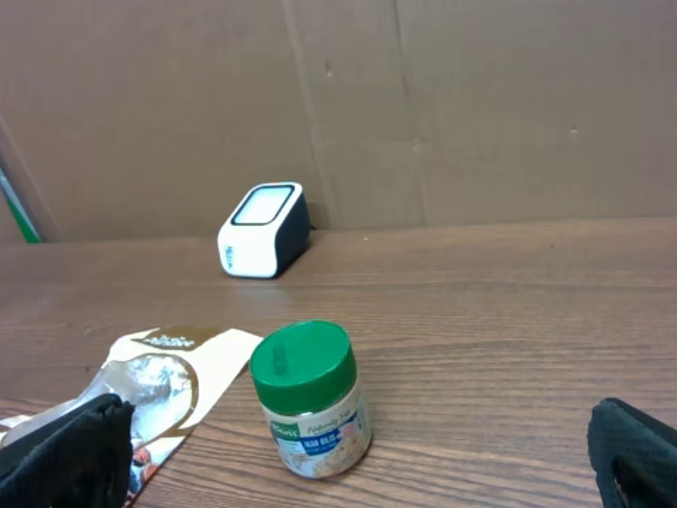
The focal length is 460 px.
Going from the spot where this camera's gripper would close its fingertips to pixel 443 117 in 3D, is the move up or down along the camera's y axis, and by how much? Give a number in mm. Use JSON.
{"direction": "up", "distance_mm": 206}

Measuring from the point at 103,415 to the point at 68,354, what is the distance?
51.0 cm

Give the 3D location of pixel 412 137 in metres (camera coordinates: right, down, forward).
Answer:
(0.098, -0.153, 0.596)

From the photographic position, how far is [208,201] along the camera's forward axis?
2.541 ft

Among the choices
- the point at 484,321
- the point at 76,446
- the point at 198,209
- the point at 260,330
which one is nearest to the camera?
the point at 76,446

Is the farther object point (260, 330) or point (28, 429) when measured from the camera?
point (260, 330)

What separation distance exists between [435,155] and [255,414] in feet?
1.285

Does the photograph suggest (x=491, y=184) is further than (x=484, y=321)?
Yes

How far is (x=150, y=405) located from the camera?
0.381 metres

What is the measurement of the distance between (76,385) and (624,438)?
503 mm

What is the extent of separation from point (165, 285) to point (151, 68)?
1.072 feet

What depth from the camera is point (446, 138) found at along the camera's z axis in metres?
0.579

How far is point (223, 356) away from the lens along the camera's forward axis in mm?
427

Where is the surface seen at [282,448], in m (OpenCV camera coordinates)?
(-0.035, 0.126, 0.300)

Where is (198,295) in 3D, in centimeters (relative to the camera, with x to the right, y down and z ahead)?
(-17.6, 5.3, 59.3)

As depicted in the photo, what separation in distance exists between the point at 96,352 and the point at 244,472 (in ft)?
0.918

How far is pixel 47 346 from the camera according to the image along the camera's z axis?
552 mm

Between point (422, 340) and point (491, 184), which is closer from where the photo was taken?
point (422, 340)

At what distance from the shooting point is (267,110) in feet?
2.153

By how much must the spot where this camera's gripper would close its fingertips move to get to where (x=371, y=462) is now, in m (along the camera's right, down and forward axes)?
(0.016, 0.106, 0.213)

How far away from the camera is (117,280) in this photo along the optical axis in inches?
27.30

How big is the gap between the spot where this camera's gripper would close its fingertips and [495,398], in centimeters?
27.1

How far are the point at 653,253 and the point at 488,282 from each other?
177mm

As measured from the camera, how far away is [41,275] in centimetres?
78.1

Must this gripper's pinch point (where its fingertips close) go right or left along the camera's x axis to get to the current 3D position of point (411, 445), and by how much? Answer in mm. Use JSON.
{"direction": "right", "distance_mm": 44}

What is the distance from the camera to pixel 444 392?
34.8cm

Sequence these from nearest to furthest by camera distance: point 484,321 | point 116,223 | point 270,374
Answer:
1. point 270,374
2. point 484,321
3. point 116,223
